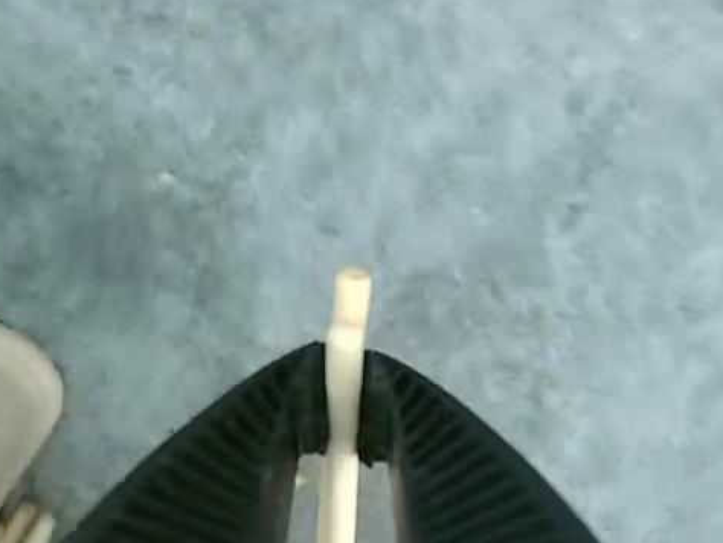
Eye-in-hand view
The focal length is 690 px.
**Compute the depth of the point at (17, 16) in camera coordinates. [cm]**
12.3 centimeters.

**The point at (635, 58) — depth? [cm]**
12.5 centimeters.

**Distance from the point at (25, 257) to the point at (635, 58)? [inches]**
5.1 inches.

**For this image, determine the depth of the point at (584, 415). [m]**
0.167 meters.

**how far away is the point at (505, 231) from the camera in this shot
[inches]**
5.6 inches.

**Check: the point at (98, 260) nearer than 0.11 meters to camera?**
No.

